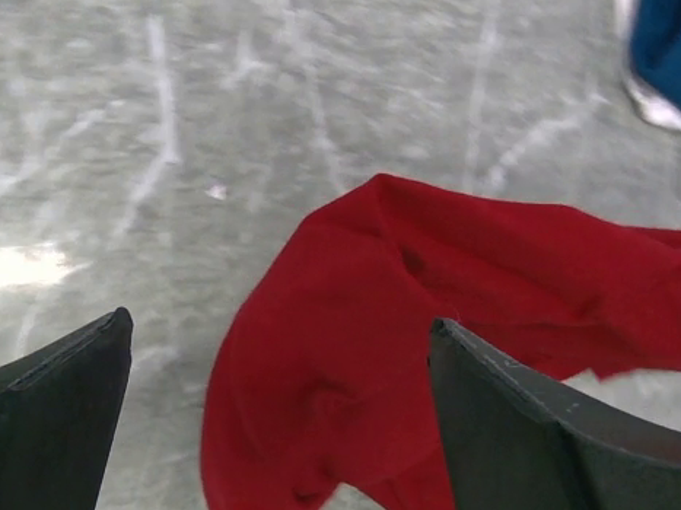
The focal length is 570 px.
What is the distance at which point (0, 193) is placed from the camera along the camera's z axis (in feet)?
1.088

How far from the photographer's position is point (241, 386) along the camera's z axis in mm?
340

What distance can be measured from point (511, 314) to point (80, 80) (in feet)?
1.034

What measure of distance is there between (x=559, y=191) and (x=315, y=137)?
0.226 metres

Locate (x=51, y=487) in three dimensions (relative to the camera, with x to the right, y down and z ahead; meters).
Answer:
(-0.052, 0.042, 0.099)

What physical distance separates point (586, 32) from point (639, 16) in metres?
0.043

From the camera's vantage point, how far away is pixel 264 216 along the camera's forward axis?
397mm

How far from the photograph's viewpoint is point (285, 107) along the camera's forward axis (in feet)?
1.346

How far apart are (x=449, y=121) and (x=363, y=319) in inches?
7.86

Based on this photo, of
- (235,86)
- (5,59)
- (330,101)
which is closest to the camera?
(5,59)

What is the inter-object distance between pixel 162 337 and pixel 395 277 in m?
0.154

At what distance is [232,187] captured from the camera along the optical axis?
1.279ft

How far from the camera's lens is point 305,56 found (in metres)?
0.420

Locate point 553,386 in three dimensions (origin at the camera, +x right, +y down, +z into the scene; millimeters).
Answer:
(36, 23, 100)

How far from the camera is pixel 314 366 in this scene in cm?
34.4

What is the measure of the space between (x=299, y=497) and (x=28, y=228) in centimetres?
23.6

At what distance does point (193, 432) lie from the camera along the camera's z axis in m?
0.365

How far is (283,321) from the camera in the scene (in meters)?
0.347

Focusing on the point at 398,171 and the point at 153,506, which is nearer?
the point at 153,506

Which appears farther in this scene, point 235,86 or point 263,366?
point 235,86

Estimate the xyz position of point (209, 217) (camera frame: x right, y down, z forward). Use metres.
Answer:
(-0.089, -0.025, 0.381)

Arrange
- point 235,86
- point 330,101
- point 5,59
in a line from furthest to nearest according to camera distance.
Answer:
point 330,101 > point 235,86 > point 5,59

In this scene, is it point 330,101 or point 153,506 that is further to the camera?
point 330,101
